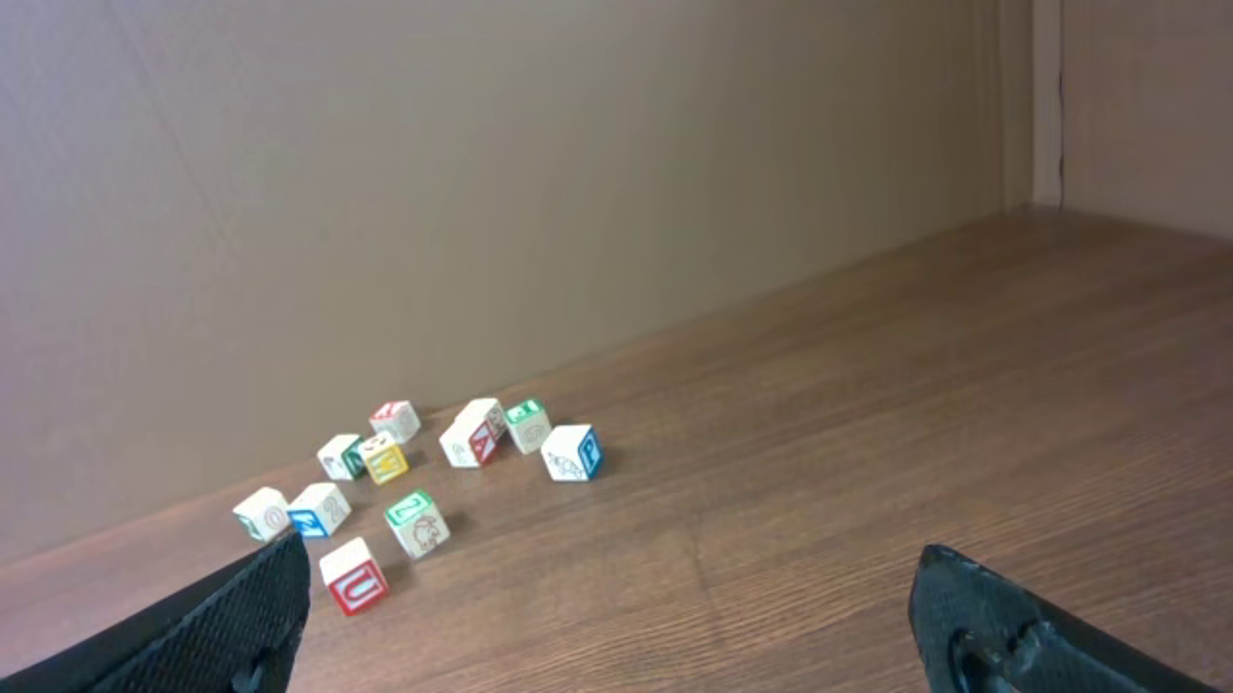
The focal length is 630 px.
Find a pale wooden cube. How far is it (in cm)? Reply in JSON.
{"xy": [413, 516], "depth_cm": 43.1}
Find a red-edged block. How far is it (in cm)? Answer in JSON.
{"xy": [353, 576], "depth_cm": 39.6}
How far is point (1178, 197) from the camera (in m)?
0.52
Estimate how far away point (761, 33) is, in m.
0.56
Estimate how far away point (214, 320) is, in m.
0.58
